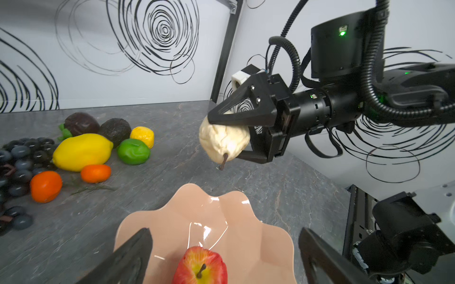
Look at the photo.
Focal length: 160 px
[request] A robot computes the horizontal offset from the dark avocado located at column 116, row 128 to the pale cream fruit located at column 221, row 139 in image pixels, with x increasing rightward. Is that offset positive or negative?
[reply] Positive.
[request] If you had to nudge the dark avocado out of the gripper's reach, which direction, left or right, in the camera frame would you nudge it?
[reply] Left.
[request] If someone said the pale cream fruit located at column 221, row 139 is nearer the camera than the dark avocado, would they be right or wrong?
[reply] Right.
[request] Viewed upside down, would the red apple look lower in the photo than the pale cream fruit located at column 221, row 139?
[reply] No.
